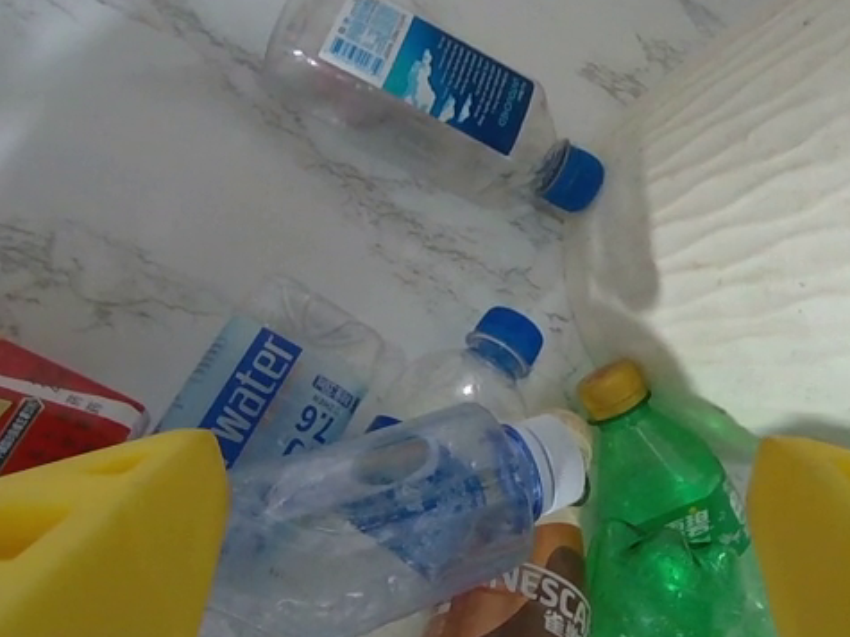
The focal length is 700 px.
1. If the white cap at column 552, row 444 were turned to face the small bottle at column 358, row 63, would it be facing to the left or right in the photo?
Left
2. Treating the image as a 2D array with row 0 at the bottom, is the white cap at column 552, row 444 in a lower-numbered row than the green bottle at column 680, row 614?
No
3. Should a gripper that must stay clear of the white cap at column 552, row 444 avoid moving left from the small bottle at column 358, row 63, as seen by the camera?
No
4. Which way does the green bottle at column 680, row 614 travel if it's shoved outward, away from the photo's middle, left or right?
Right
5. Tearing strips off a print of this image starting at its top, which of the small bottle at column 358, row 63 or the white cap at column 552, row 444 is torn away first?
The small bottle
